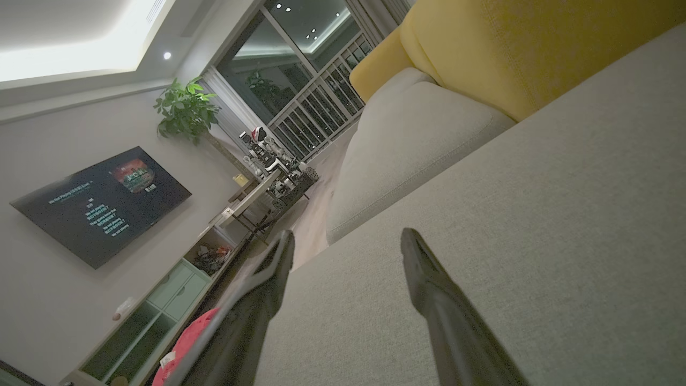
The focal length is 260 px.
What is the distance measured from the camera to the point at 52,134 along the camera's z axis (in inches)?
86.35

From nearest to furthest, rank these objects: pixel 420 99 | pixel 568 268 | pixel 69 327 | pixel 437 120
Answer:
1. pixel 568 268
2. pixel 437 120
3. pixel 420 99
4. pixel 69 327

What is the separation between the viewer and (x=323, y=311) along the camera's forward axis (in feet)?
1.240

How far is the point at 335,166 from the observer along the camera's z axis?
3218 mm

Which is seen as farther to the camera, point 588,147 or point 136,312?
point 136,312

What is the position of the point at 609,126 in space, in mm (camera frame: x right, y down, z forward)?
(281, -93, 267)

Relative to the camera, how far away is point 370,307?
316 mm

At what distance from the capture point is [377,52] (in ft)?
8.417

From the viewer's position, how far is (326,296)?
405mm

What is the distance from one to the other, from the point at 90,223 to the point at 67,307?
0.677 meters

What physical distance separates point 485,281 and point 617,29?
0.547 metres

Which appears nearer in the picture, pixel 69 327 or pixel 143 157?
pixel 69 327

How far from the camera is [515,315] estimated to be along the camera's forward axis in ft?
0.661

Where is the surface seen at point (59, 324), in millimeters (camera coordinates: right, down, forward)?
(-1941, 752, 1705)

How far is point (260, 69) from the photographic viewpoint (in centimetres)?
395.5

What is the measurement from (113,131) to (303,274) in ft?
10.859

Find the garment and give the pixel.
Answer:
(185, 346)

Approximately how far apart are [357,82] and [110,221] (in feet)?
8.688
